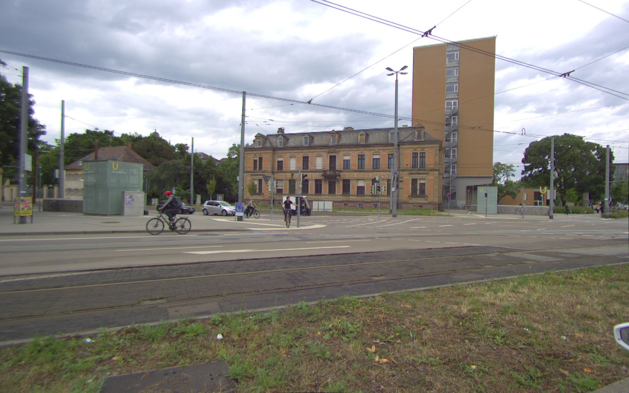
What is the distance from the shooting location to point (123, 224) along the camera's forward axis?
15568 mm

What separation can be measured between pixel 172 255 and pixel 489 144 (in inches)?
3121

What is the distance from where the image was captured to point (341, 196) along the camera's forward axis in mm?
57145

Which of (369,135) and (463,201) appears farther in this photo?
(463,201)

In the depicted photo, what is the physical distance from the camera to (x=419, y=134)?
52.2 meters

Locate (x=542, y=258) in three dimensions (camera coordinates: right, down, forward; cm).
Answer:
(613, 155, 879)

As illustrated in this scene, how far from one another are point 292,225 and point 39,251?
11746 millimetres

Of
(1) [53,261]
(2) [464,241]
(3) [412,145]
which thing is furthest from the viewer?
(3) [412,145]

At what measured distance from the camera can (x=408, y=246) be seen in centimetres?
1003

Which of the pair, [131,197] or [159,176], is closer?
[131,197]

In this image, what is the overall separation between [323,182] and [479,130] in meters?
41.4

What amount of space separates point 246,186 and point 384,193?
22.8 m

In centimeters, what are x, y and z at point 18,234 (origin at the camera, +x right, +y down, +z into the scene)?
(-1125, 129, 1216)

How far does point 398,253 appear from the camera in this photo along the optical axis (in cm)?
888

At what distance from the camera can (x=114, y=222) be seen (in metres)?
16.4

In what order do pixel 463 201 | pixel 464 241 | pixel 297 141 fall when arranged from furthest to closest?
pixel 463 201
pixel 297 141
pixel 464 241

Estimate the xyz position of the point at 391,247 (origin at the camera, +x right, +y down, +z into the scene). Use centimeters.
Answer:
(225, 142, 974)

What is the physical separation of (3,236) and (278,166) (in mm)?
50383

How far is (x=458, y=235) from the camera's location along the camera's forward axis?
45.6ft

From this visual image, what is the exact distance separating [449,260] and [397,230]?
8.27 meters

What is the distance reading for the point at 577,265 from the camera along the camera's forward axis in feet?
23.4

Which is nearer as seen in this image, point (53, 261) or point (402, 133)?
point (53, 261)

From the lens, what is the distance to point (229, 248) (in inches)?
369
